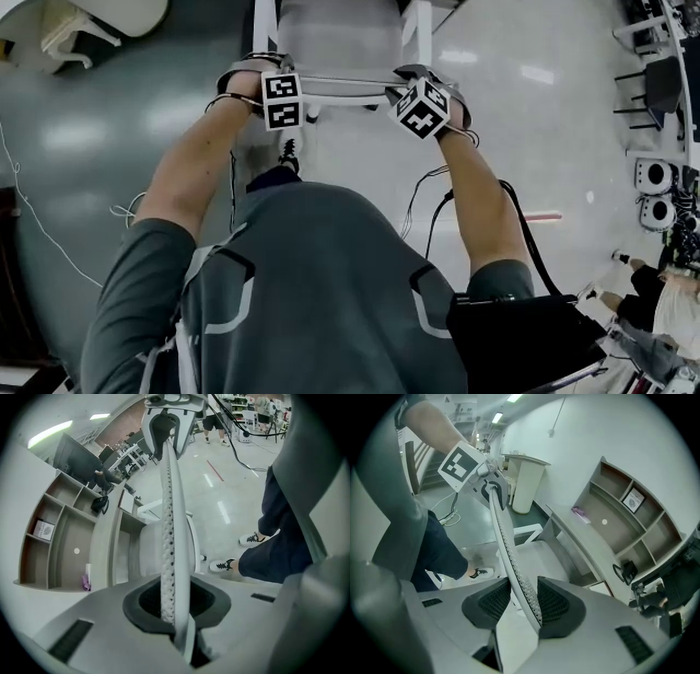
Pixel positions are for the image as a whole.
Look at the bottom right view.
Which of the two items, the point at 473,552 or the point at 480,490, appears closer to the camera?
the point at 480,490

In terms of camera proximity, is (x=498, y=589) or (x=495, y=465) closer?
(x=498, y=589)

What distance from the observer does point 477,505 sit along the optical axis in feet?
3.546

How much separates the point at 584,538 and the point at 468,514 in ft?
4.150

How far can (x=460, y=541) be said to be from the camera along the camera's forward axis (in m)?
0.694

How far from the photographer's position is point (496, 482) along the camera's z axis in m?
0.174

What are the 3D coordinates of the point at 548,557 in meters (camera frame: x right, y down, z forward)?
(0.200, 0.190, 0.677)

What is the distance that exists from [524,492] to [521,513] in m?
0.324

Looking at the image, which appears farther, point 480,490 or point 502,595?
point 480,490

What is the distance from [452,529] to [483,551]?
17.03 inches

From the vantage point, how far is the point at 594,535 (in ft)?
1.936

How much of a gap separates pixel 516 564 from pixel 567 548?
1007 mm

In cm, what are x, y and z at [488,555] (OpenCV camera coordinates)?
(-45.3, 24.6, 94.8)

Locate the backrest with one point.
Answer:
(503, 536)

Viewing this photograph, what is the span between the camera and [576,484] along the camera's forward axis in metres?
0.784

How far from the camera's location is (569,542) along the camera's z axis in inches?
36.19

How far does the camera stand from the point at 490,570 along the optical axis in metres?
0.818

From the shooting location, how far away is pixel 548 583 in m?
0.082
